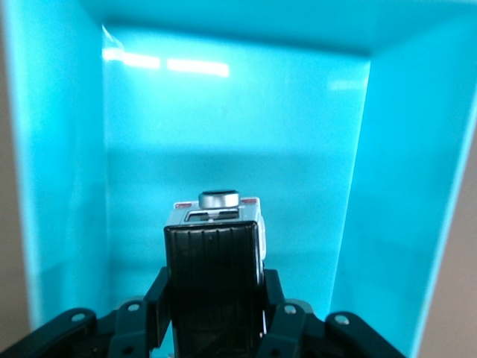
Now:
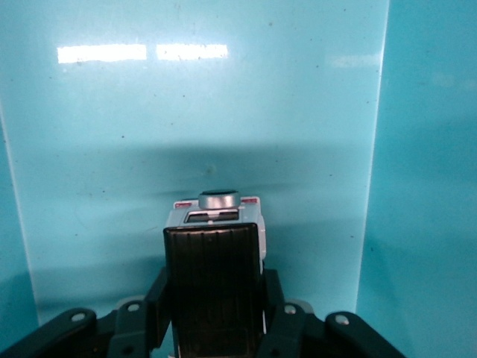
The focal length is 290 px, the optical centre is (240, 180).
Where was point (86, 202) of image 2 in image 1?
[151, 229]
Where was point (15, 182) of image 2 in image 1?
[107, 213]
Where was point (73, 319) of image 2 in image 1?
on the gripper
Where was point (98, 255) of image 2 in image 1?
[155, 265]
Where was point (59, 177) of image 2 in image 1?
[136, 211]
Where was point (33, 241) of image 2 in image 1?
[113, 253]
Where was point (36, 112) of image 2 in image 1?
[127, 169]
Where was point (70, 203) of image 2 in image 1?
[140, 229]
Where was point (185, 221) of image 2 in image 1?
moved
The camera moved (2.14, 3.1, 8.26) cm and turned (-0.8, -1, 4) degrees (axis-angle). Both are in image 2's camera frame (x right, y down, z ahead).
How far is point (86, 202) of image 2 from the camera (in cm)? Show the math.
Match in image 1: (151, 229)
Lens distortion: small
Without the rotation = (151, 229) rotated by (0.8, 1, -4) degrees = (160, 230)
Disparity in x = 160 - 86 = 74 px
Pixels from centre = 160 - 240 = -80 px
Depth = (focal length · move right - pixels from centre · move ahead) / disparity = (290 · 2.14 - (-80) · 8.26) / 74 = (620.6 - (-660.8)) / 74 = 1281.4 / 74 = 17.3 cm
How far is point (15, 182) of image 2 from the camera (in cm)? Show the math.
Match in image 1: (107, 213)
Lens distortion: small
Without the rotation = (107, 213) rotated by (0.8, 1, -4) degrees = (116, 218)
Disparity in x = 116 - 15 = 101 px
Pixels from centre = 116 - 240 = -124 px
Depth = (focal length · move right - pixels from centre · move ahead) / disparity = (290 · 2.14 - (-124) · 8.26) / 101 = (620.6 - (-1024.24)) / 101 = 1644.84 / 101 = 16.3 cm
